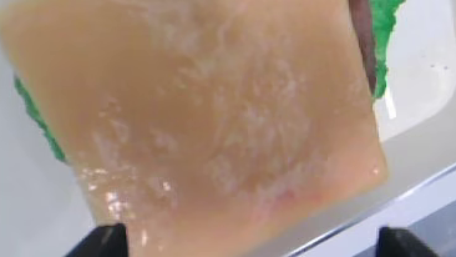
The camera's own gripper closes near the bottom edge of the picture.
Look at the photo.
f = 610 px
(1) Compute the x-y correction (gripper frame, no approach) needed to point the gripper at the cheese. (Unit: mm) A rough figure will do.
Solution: 15mm left, 24mm up.
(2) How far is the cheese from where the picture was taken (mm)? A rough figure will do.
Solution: 151mm.
